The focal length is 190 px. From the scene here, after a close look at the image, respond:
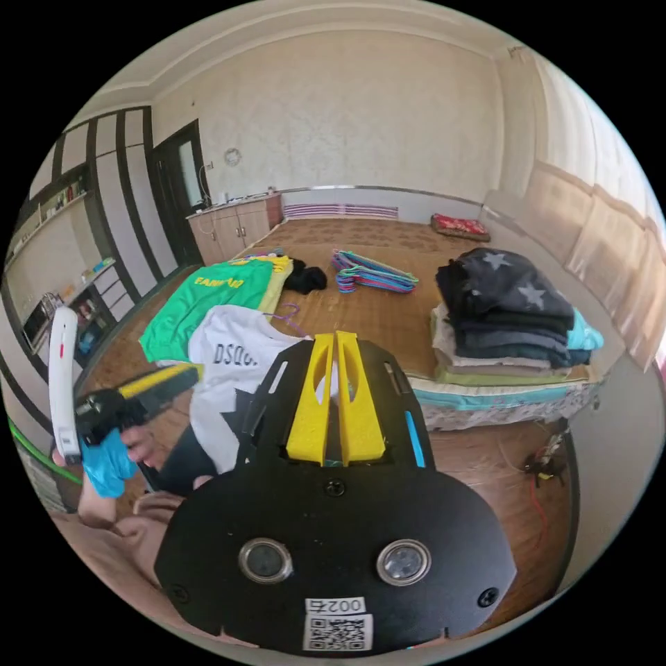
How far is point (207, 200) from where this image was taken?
232.8cm

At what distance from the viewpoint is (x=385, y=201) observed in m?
2.127

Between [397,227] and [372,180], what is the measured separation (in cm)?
74.0

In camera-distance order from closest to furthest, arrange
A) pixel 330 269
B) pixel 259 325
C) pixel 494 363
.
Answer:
pixel 494 363 < pixel 259 325 < pixel 330 269

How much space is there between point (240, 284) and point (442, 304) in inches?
38.87

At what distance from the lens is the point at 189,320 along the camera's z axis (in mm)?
724

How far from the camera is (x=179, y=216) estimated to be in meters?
2.536

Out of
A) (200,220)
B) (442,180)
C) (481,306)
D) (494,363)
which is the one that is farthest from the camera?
(200,220)

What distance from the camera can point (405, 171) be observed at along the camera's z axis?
1.804 m

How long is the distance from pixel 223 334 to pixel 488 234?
274.4cm

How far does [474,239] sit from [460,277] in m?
2.049

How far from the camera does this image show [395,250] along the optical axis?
1436mm

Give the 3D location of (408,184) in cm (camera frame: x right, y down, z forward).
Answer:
(92.1, -189.3, 190.5)

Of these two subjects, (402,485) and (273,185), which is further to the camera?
(273,185)

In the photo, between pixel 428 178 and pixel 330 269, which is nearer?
pixel 330 269

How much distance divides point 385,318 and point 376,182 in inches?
86.40

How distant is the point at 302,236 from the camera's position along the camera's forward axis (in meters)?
1.783

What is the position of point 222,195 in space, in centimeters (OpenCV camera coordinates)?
(-173.9, -213.9, 221.6)

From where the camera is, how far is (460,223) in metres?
1.861

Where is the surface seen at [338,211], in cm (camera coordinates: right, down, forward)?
(3.2, -163.7, 228.9)

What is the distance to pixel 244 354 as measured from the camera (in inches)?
24.35

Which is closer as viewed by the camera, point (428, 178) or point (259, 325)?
point (259, 325)

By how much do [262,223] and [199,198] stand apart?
167.8 cm
